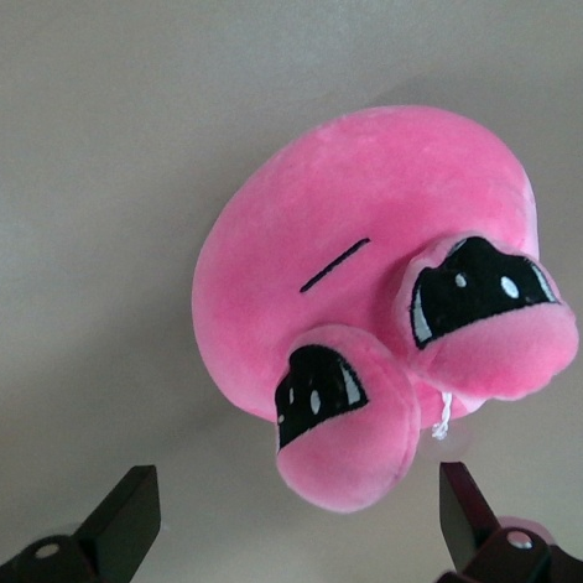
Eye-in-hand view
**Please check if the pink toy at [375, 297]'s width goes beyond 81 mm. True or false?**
True.

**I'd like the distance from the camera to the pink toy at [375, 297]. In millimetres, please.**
177 mm.

